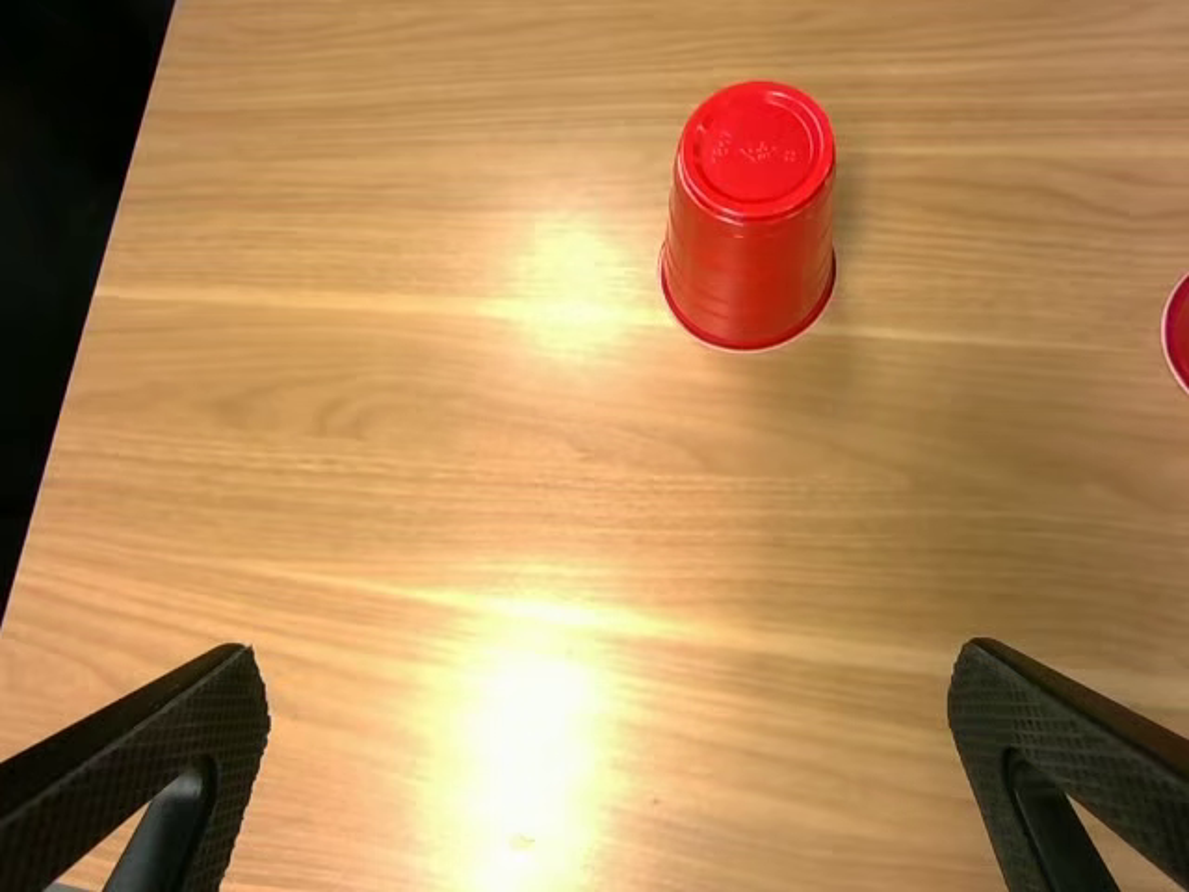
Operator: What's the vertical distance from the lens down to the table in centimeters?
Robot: 37.7 cm
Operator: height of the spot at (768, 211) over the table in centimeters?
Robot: 10.9 cm
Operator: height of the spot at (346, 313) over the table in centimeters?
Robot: 0.0 cm
